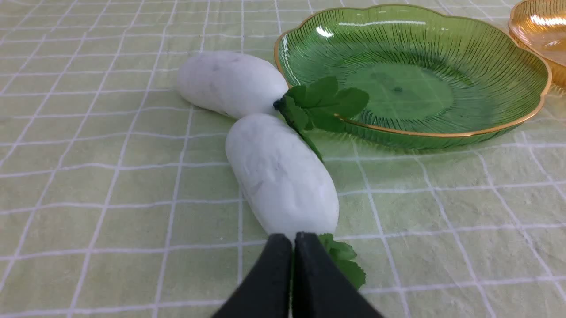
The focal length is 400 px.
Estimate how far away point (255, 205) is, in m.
0.248
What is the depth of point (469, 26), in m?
0.435
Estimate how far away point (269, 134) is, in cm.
26.8
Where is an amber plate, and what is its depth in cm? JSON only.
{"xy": [537, 21], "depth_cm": 46.9}
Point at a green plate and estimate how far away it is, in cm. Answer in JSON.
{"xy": [454, 84], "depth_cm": 41.1}
